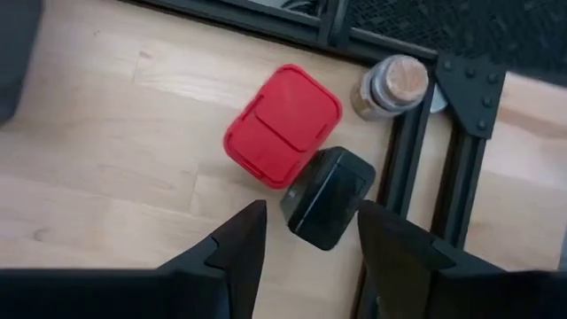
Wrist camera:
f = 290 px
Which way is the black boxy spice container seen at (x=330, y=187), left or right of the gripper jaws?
Right
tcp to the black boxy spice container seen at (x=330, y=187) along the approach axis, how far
Around 51 millimeters
